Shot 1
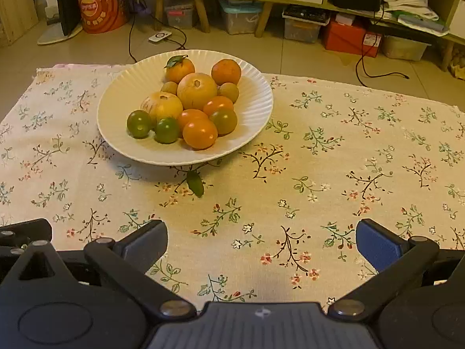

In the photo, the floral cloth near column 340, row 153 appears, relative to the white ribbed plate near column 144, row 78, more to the right.
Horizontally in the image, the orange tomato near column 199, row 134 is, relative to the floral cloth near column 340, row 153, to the left.
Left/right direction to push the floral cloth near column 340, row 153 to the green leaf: left.
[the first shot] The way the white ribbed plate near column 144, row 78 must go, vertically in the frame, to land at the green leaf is down.
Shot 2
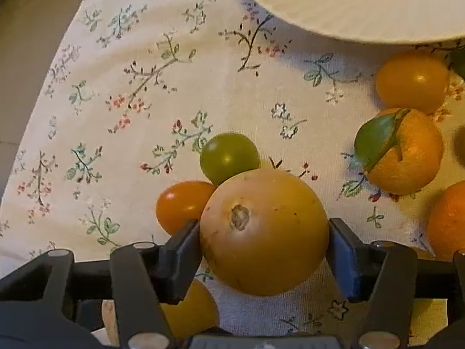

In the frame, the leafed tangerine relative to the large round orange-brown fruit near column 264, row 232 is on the right.
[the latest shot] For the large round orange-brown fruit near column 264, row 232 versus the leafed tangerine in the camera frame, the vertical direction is down.
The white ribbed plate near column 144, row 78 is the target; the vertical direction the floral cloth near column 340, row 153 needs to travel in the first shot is up.
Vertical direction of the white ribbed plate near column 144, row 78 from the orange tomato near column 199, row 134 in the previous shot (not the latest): up
